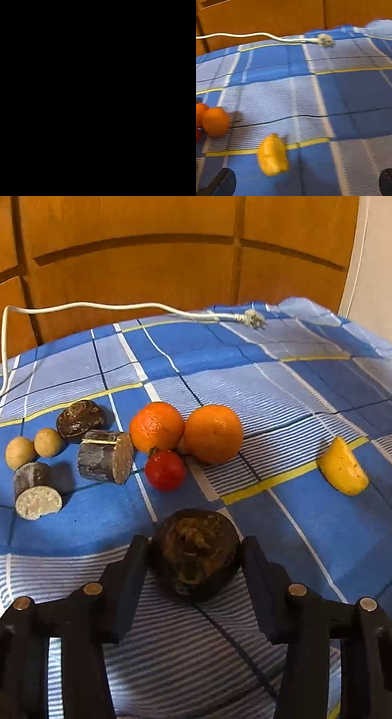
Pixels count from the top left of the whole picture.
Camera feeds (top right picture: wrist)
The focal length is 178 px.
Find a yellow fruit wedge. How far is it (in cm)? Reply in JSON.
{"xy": [273, 156], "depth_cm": 18.1}
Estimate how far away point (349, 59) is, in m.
0.36
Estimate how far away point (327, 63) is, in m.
0.35
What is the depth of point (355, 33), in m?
0.46
